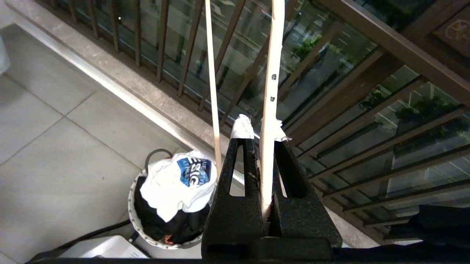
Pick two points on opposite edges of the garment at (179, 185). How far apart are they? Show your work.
Actual span: about 22.9 cm
Endpoints: (169, 158), (189, 212)
Apparent span = sqrt((189 - 169)^2 + (212 - 158)^2) = 58 px
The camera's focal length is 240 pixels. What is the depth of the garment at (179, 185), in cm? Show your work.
Depth = focal length * actual span / apparent span = 240 * 22.9 / 58 = 94.8 cm
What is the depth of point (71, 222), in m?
1.127
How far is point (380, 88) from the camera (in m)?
0.665
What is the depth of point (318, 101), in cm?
80.3
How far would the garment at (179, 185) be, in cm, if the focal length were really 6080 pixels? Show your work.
Depth = focal length * actual span / apparent span = 6080 * 22.9 / 58 = 2400.6 cm
